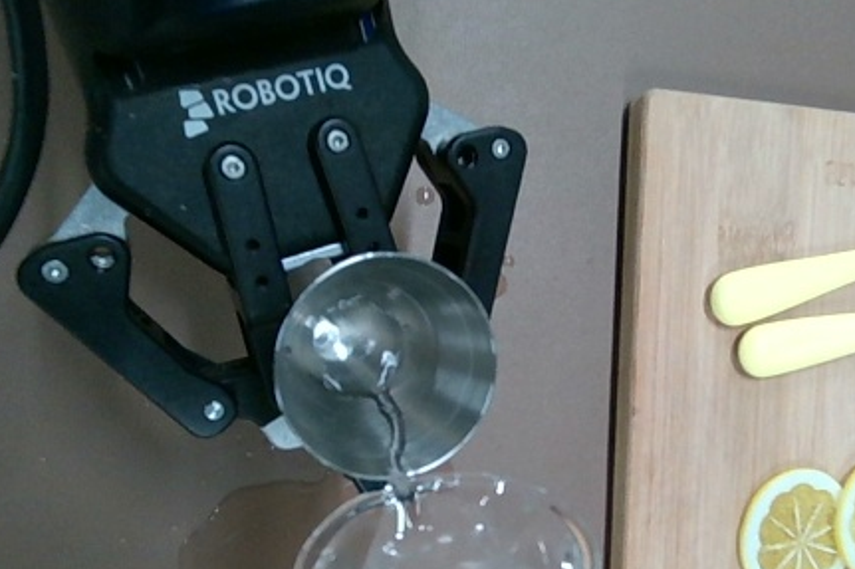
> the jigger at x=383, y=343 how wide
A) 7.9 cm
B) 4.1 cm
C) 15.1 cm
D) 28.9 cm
B) 4.1 cm
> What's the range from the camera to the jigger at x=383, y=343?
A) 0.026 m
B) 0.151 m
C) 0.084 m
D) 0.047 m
B) 0.151 m
